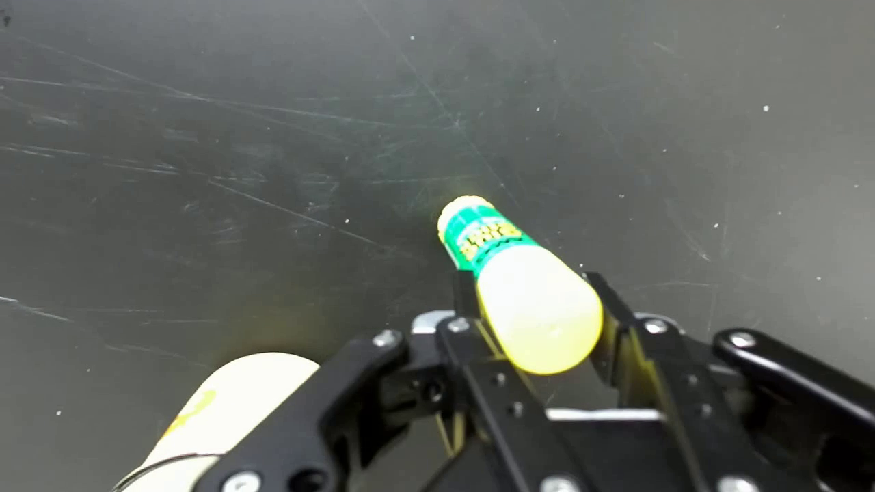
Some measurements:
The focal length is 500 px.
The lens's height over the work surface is 24 centimeters.
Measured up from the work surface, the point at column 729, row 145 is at 0 centimeters.
